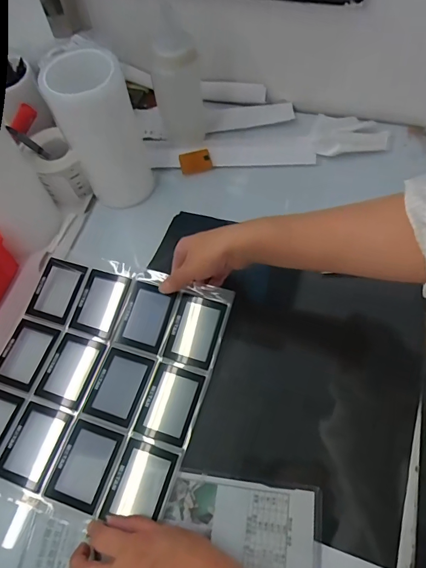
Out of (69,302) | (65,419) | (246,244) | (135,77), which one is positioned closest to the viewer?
(246,244)

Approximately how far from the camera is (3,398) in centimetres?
49.4

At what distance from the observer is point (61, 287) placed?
0.555m

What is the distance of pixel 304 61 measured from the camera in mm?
638

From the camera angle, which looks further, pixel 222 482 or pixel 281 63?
pixel 281 63

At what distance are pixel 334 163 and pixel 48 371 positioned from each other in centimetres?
52.4

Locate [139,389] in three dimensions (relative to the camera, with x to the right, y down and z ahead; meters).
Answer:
(-0.091, 0.130, 0.490)

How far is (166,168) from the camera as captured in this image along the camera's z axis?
0.656 m

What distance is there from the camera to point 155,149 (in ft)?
2.173

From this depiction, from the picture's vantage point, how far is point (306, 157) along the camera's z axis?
24.99 inches

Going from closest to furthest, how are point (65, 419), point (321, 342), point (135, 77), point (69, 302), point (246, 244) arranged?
point (246, 244), point (65, 419), point (69, 302), point (321, 342), point (135, 77)

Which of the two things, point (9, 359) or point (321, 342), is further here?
point (321, 342)

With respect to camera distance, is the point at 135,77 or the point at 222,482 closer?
the point at 222,482

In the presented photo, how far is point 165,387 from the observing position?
48.6 centimetres

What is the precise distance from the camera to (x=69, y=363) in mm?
510

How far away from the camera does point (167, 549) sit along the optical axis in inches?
14.31

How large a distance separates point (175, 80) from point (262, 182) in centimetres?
22.0

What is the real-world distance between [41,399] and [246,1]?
61.4 centimetres

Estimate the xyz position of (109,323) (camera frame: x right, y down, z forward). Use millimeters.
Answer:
(-137, 53, 530)

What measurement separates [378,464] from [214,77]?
2.203ft

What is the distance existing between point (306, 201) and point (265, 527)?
0.488 metres

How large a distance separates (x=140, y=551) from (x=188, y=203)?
50.0 cm

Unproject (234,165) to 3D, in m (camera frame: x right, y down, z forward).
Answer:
(0.034, -0.193, 0.648)
